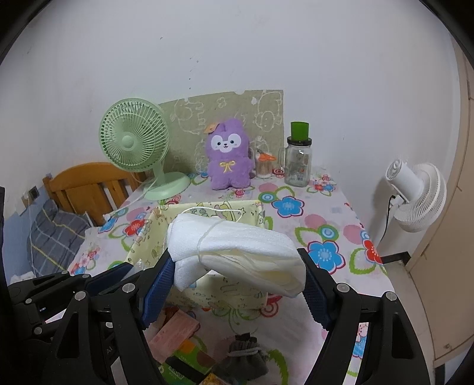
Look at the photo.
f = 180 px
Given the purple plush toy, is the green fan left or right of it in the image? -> left
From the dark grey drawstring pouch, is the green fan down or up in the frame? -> up
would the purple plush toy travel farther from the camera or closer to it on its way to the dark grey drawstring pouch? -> closer
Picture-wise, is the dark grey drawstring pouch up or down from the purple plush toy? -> down
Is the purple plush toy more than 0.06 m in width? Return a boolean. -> true
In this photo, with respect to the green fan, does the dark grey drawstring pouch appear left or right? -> right
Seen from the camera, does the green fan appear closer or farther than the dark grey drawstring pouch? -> farther
